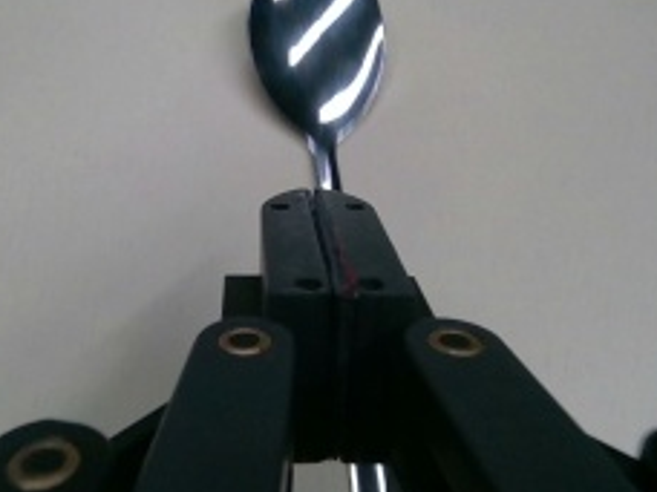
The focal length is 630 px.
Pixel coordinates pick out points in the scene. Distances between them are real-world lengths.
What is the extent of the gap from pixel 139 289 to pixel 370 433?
67mm

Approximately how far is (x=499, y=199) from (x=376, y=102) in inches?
1.58

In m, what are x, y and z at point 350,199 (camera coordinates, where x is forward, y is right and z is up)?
(0.113, 0.003, 0.008)

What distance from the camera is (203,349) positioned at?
2.79 inches

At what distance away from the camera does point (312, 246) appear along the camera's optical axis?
94mm

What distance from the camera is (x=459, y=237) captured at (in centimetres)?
15.4

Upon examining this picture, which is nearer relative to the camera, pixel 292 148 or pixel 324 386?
pixel 324 386

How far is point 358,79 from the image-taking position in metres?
0.161

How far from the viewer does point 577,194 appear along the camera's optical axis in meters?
0.166

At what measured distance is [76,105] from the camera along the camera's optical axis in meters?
0.147

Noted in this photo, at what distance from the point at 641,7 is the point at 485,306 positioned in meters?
0.120

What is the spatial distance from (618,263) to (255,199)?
0.088 meters

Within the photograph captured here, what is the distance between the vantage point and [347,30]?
0.520 ft

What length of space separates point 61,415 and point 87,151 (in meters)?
0.062

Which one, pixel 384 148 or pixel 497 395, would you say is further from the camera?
pixel 384 148

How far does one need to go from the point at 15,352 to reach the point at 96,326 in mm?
17

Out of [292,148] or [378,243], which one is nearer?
[378,243]

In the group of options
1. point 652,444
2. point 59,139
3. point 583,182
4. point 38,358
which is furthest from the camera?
point 583,182

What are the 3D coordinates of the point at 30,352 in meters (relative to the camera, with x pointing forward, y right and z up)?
(0.121, -0.060, -0.022)

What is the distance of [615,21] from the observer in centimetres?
19.7

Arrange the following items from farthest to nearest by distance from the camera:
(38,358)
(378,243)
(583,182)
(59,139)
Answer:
(583,182)
(59,139)
(38,358)
(378,243)

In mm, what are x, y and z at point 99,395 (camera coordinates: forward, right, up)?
(121, -46, -30)

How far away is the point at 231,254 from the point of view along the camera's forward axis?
139 millimetres
